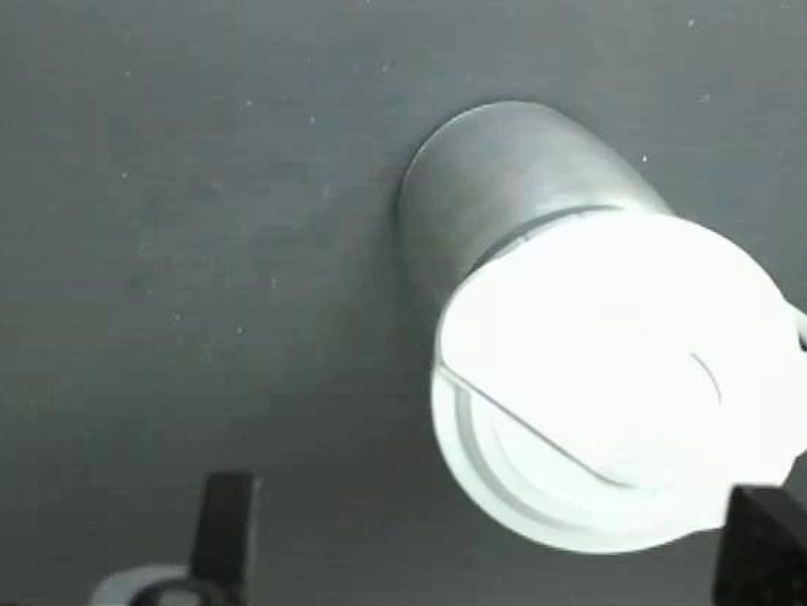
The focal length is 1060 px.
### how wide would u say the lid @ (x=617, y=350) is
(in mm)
The span of the lid @ (x=617, y=350) from edge to edge is 85 mm.

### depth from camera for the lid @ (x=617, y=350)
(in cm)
The lid @ (x=617, y=350) lies at roughly 24.7 cm from the camera.

